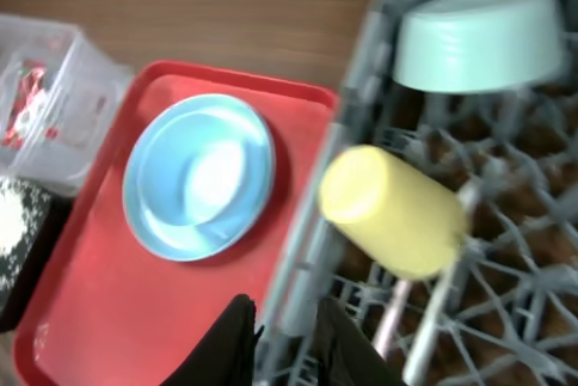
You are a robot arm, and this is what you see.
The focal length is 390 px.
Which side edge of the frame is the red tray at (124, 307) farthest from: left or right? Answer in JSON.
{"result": "right"}
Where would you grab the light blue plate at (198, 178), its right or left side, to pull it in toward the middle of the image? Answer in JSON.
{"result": "right"}
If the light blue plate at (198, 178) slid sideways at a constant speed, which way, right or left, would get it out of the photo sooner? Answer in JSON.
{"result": "left"}
